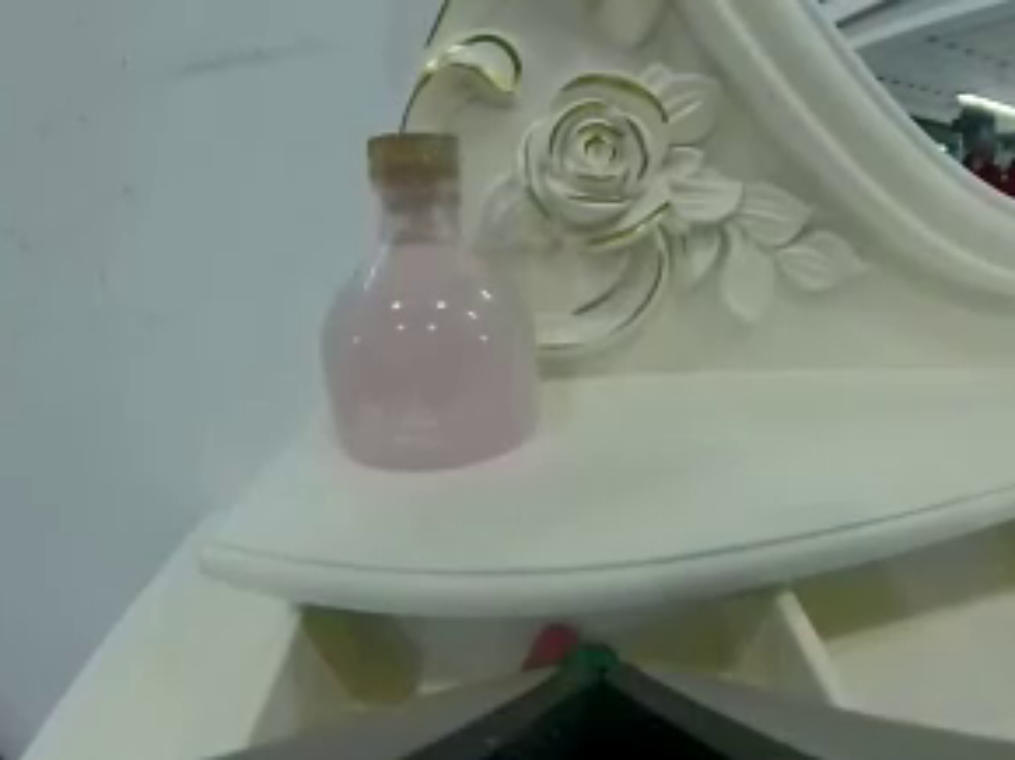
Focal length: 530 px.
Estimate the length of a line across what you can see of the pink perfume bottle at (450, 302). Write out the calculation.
True size ≈ 6.1 cm
Opposite edges: (334, 302), (519, 302)
Size in the image = 519 − 334 = 185 px
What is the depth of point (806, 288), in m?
0.241
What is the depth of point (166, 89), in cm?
20.4
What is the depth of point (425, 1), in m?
0.203
